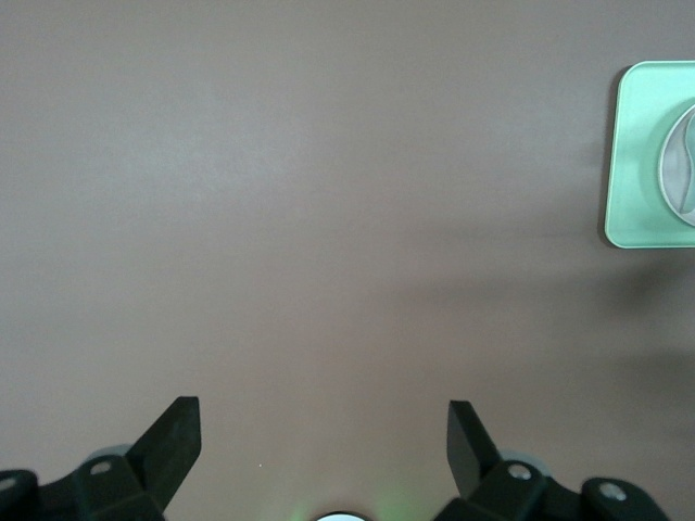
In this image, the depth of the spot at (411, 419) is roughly 681 mm.
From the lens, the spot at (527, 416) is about 683 mm away.
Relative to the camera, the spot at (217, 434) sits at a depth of 681 mm.
